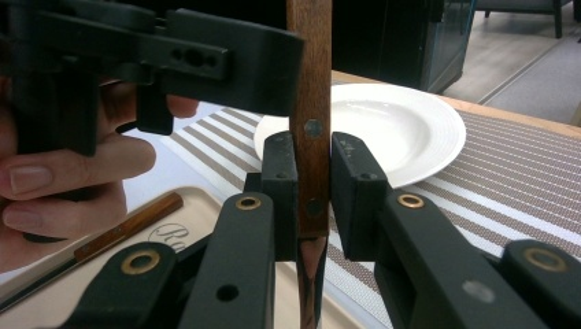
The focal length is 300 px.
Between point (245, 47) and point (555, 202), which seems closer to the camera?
point (245, 47)

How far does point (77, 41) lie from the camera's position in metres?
0.077

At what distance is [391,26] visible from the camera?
1.278 metres

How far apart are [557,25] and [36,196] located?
3.479 m

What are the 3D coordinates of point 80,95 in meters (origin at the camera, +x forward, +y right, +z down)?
(0.099, -0.070, -0.023)

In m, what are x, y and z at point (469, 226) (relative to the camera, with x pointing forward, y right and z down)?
(0.235, 0.143, 0.050)

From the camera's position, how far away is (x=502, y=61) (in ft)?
7.337

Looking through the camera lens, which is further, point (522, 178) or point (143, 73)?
point (522, 178)

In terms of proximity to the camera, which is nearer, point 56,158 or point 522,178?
point 56,158

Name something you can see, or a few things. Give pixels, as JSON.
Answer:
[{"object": "wooden-handled knife", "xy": [124, 229]}]

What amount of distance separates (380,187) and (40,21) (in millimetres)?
95

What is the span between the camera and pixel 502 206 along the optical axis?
0.813 ft

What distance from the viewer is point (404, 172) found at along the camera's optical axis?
25.0cm

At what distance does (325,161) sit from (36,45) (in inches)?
3.35

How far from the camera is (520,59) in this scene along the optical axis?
2222mm

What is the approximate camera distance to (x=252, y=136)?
39.1cm

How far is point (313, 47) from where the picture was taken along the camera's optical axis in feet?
0.298

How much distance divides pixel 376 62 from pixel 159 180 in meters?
1.239
